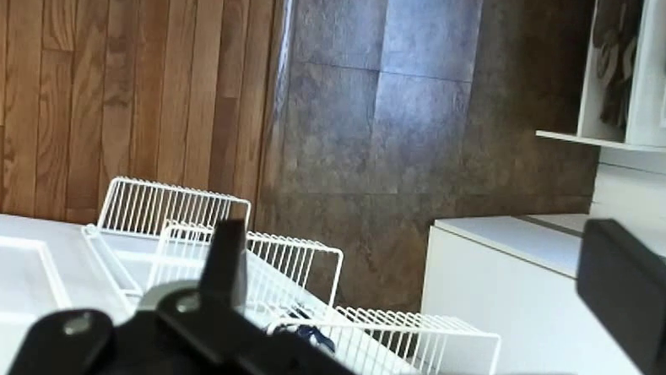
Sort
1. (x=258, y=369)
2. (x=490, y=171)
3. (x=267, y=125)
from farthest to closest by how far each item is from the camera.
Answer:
(x=490, y=171)
(x=267, y=125)
(x=258, y=369)

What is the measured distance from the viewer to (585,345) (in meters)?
1.228

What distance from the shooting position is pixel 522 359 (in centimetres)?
135.4

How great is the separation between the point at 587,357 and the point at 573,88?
2.720 ft

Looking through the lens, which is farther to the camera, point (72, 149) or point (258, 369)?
point (72, 149)

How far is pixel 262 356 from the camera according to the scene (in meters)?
0.093

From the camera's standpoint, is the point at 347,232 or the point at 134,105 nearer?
the point at 134,105

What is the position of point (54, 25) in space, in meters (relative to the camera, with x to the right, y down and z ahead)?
(-0.514, -0.299, 1.109)

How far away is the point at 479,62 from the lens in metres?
1.585

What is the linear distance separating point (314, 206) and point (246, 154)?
0.693 ft

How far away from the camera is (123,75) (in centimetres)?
118.4

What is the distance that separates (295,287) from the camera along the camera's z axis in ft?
3.489

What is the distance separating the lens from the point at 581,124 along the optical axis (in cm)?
163.2

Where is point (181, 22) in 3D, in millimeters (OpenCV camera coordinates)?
(-304, -330, 1215)

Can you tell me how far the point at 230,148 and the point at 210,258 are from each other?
3.929ft

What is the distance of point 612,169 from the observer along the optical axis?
71.96 inches

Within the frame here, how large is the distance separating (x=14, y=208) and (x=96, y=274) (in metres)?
0.335

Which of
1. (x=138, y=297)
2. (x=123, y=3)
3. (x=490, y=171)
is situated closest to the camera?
(x=138, y=297)

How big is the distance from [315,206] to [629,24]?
3.029ft

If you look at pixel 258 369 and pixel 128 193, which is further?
pixel 128 193

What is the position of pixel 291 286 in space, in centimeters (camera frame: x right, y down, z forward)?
(-7.2, 16.9, 105.9)

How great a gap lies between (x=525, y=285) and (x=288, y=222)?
20.86 inches

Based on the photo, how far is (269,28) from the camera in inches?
51.39
